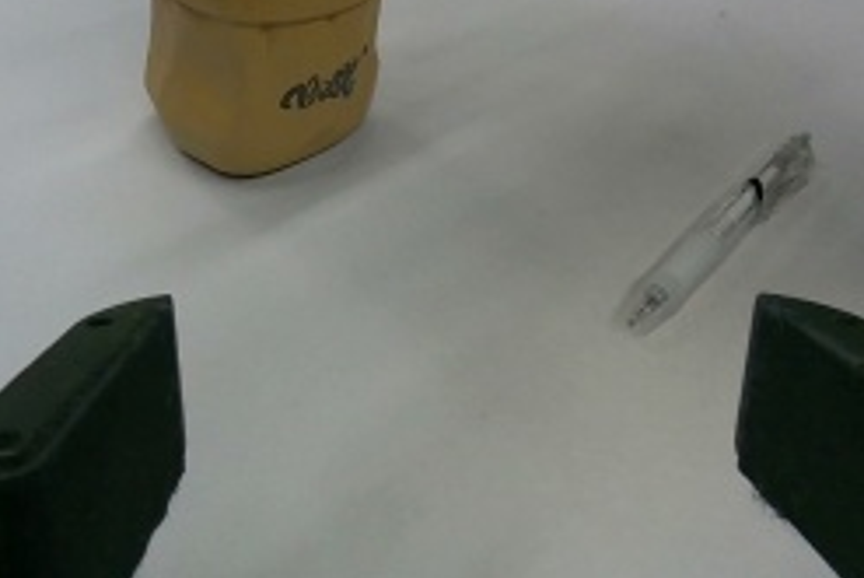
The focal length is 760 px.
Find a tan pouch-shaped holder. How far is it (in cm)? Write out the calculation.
Location: (260, 64)
Endpoints: (152, 28), (376, 28)
Size in the image = 376 - 152 = 224 px
Physical size ~ 7.4 cm
Distance = focal length * physical size / size in the image = 760 * 7.4 / 224 = 25.1 cm
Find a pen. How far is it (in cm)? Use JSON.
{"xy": [743, 204], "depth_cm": 28.5}
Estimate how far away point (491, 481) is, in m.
0.206
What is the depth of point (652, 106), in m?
0.340
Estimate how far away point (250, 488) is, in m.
0.195
